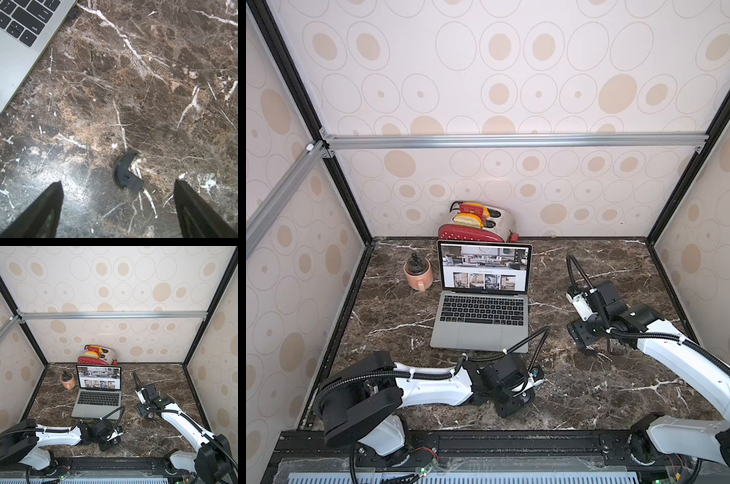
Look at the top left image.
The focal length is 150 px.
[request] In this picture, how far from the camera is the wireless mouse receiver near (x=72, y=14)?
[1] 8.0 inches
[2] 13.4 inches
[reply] 1
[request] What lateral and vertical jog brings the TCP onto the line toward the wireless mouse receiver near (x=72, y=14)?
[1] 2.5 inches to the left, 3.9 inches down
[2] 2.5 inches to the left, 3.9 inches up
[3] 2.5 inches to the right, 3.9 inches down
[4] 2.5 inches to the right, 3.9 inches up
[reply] 2
